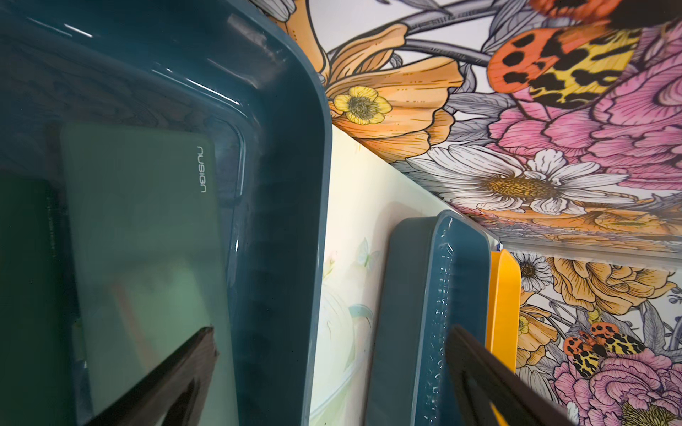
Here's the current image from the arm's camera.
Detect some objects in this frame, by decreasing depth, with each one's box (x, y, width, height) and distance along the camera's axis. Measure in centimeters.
1. dark teal plastic tray: [365, 211, 126, 215]; 43.4 cm
2. dark teal plastic tray: [0, 0, 331, 426]; 15.5 cm
3. green notebook: [59, 123, 179, 302]; 13.2 cm

